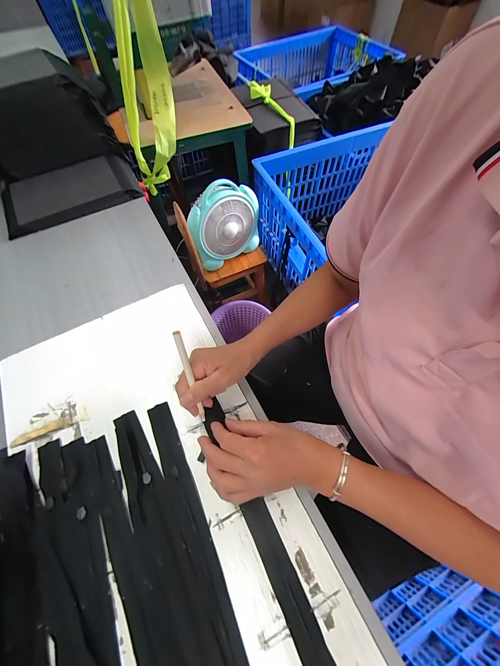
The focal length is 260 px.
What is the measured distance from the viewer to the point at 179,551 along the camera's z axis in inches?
11.89

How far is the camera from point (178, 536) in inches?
12.13

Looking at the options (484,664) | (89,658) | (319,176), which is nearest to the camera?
(89,658)

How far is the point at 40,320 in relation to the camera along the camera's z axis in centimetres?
44.9

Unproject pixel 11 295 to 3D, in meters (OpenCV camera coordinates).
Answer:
(-0.429, -0.067, 0.474)

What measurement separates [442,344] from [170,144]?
2.540 feet

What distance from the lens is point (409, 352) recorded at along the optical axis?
0.803ft

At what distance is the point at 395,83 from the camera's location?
1.070m

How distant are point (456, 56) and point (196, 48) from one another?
3.002ft

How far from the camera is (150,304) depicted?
0.463m

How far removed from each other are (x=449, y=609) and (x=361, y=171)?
1381mm

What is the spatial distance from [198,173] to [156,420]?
5.136 feet

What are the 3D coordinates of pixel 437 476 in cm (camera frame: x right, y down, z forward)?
(19.5, 15.0, 27.5)

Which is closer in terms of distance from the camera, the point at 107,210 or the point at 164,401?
the point at 164,401

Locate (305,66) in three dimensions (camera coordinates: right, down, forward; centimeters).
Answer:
(37.7, -180.4, 178.4)

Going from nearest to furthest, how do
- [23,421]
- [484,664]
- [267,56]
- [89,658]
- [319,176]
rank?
[89,658] → [23,421] → [484,664] → [319,176] → [267,56]

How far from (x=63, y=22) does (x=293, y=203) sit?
1908 mm

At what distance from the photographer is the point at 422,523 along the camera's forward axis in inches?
10.68

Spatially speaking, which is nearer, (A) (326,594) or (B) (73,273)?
(A) (326,594)

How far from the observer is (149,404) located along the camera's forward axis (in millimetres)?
385

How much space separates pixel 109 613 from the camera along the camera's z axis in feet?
0.924

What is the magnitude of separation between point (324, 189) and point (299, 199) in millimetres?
114

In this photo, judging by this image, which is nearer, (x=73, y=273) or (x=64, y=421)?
(x=64, y=421)
